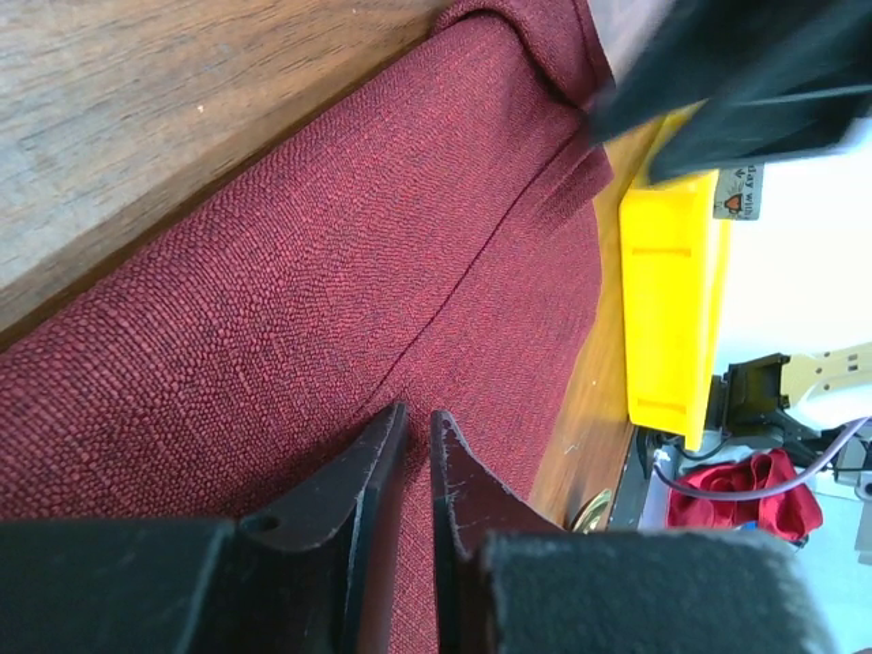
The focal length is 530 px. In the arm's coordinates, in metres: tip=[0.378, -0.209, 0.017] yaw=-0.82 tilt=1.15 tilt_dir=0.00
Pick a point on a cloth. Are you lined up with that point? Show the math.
Cloth: at (403, 255)
Going straight down, the gripper lands at: (406, 417)
Error right in the picture ~ 0.000 m
Error up in the picture ~ 0.045 m
Picture right, in the arm's axes = (cos(yaw), sin(yaw)) = (cos(-0.82), sin(-0.82)) = (0.682, -0.731)
Picture up, in the arm's axes = (-sin(yaw), cos(yaw)) = (0.731, 0.682)
Move = error right * picture right + error up * picture up = 0.000 * (0.682, -0.731) + 0.045 * (0.731, 0.682) = (0.033, 0.031) m
Goal = tip + move = (0.378, -0.209) + (0.033, 0.031) = (0.411, -0.178) m
Length of the move = sqrt(0.033**2 + 0.031**2) = 0.045 m
Lined up (within 0.02 m)? 0.045 >= 0.02, so no
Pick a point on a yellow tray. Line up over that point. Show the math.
Yellow tray: at (673, 244)
Going straight down, the gripper lands at: (406, 417)
Error right in the picture ~ 0.284 m
Error up in the picture ~ 0.062 m
Picture right, in the arm's axes = (cos(yaw), sin(yaw)) = (cos(-0.82), sin(-0.82)) = (0.682, -0.731)
Picture up, in the arm's axes = (-sin(yaw), cos(yaw)) = (0.731, 0.682)
Move = error right * picture right + error up * picture up = 0.284 * (0.682, -0.731) + 0.062 * (0.731, 0.682) = (0.239, -0.165) m
Goal = tip + move = (0.378, -0.209) + (0.239, -0.165) = (0.617, -0.374) m
Length of the move = sqrt(0.239**2 + (-0.165)**2) = 0.290 m
Already lined up (within 0.02 m)? 0.290 >= 0.02, so no
